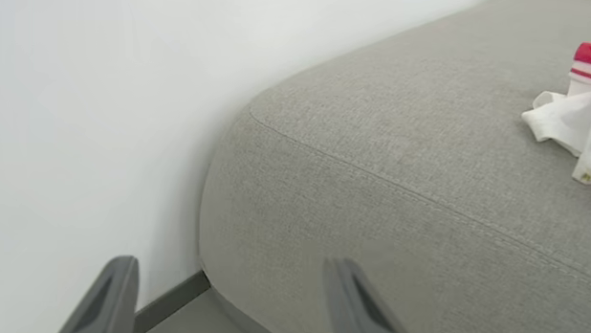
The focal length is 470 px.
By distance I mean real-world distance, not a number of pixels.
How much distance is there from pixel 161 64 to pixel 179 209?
0.187m

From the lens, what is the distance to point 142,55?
0.420 metres

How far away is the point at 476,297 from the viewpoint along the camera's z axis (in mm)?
345

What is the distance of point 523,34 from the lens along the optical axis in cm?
63.0

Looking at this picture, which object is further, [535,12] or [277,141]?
[535,12]

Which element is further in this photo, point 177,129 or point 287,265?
point 177,129

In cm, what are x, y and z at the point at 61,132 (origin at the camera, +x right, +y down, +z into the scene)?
(-20.0, -3.0, 38.4)

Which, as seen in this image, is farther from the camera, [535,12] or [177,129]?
[535,12]

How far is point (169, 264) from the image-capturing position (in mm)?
587

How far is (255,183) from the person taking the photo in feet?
1.446

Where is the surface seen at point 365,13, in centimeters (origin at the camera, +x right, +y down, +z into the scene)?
(9.9, -21.6, 70.1)

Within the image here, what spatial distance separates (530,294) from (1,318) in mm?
451

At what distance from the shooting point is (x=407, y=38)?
0.635m

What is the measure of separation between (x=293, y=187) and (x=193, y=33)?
181 mm

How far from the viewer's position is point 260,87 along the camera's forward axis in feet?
1.905

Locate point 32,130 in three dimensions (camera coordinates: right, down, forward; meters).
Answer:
(-0.214, -0.030, 0.363)

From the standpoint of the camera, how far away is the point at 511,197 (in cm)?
35.3

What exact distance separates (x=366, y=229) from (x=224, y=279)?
0.679 feet

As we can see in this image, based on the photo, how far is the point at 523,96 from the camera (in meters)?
0.454

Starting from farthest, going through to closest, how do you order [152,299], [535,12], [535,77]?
[535,12], [152,299], [535,77]

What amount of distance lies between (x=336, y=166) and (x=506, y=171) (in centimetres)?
12.8

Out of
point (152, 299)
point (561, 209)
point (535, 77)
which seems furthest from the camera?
point (152, 299)

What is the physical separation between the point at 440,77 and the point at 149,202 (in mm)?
330
